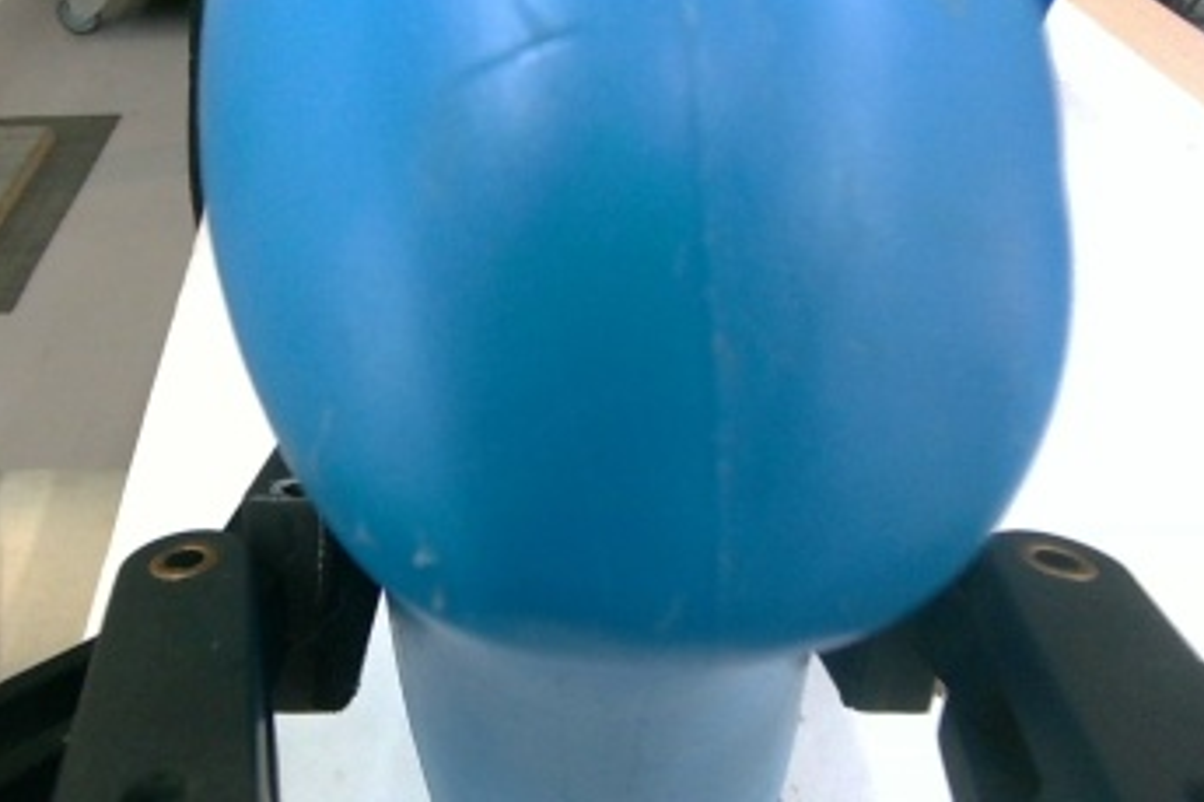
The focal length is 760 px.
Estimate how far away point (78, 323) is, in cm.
124.9
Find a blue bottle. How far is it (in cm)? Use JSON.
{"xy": [635, 292], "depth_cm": 4.6}
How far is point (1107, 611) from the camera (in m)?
0.06
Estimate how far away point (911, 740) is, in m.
0.20
